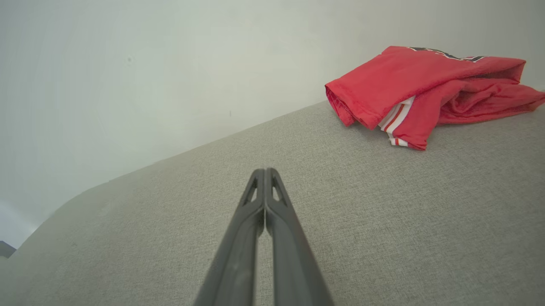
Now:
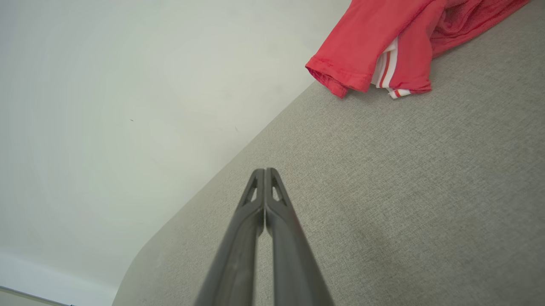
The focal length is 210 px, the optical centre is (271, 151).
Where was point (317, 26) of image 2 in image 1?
[342, 55]
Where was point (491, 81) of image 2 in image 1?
[474, 162]
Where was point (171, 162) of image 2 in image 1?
[152, 118]
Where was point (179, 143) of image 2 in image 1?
[168, 104]
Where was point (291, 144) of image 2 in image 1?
[284, 148]
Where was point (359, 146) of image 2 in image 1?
[349, 173]
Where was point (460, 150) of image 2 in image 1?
[434, 207]
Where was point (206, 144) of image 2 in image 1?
[195, 116]
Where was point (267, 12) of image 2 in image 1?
[305, 22]
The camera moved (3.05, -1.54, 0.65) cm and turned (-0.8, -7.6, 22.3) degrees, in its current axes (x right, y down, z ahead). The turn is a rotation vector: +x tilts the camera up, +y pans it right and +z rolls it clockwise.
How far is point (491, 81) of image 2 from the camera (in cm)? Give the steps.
Match in image 1: (474, 162)
Lens distortion: too large to triangulate
Depth ≈ 17.4 cm
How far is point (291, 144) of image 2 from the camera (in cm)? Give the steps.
Match in image 1: (284, 148)
Lens distortion: small
Without the rotation = (284, 148) rotated by (0.8, 7.6, -22.3) degrees = (309, 135)
Shift in x = 309 − 291 = 18 px
Pixels from centre = 309 − 271 = 38 px
Depth = (focal length × move right − pixels from centre × move ahead) ÷ shift = (210 × 3.05 − 38 × 0.65) ÷ 18 = (640.5 − 24.7) ÷ 18 = 615.8 ÷ 18 = 34.2 cm
